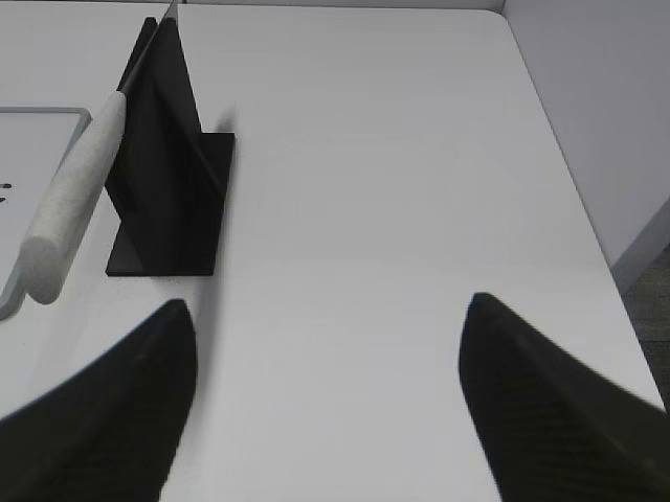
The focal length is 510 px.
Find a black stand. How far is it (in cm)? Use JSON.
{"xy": [165, 185], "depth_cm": 35.5}
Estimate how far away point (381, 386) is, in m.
0.333
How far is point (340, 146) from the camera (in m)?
0.469
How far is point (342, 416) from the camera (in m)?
0.320
